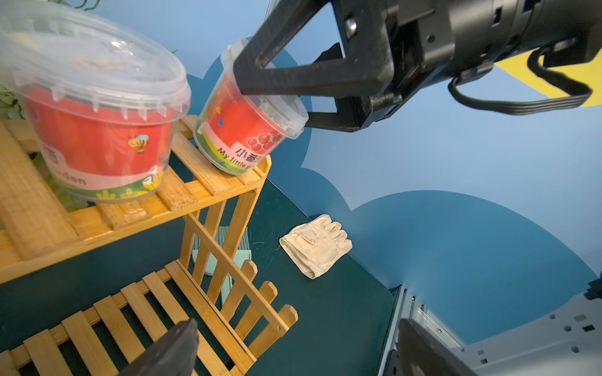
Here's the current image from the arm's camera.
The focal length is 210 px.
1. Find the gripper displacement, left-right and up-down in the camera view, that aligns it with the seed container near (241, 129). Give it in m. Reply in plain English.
Move 0.037 m to the left and 0.066 m up to align with the seed container near (241, 129).
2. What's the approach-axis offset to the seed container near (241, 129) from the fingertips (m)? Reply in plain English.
Approximately 0.083 m.
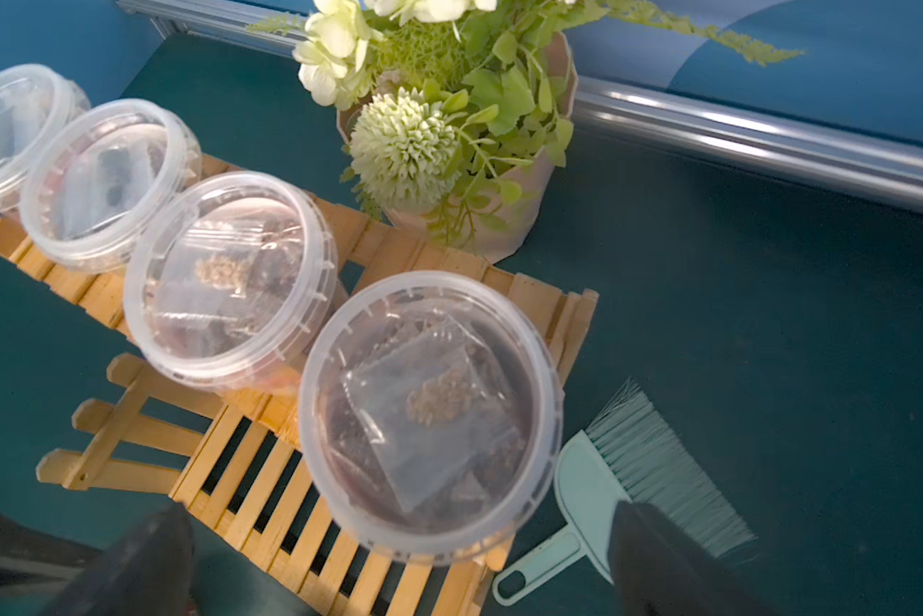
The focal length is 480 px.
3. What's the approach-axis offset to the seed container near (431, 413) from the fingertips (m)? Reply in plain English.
Approximately 0.035 m.
